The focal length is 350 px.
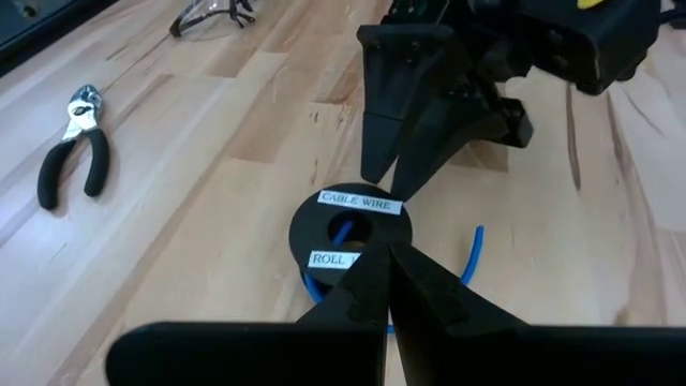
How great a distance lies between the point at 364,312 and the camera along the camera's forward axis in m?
0.061

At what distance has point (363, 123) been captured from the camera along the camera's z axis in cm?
18.8

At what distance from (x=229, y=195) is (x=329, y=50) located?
214 millimetres

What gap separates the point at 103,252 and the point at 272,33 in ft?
1.006

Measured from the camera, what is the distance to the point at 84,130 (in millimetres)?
304

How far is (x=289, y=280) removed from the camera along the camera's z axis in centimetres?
21.2

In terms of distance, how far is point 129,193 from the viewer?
0.266 meters

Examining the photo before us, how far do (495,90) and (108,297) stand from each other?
0.272 meters

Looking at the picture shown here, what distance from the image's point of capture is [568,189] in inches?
9.53

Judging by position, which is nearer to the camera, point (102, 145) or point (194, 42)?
point (102, 145)

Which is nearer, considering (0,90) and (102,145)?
(102,145)

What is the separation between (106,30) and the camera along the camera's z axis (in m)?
0.452

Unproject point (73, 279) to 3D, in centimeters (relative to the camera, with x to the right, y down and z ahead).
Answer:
(-17.5, 5.3, 22.0)

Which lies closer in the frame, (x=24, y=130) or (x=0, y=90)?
(x=24, y=130)

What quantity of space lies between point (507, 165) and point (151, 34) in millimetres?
448

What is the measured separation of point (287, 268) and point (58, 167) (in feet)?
0.733

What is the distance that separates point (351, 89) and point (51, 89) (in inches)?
12.72

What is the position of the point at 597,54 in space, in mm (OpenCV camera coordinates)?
(109, -61, 148)

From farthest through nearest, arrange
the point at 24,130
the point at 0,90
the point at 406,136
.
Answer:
1. the point at 0,90
2. the point at 24,130
3. the point at 406,136

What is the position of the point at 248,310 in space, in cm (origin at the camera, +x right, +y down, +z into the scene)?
(-5.7, 6.6, 20.1)

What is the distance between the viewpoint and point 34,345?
0.194 metres

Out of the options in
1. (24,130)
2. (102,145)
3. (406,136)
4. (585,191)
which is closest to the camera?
(406,136)

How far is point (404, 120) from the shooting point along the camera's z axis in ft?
0.571
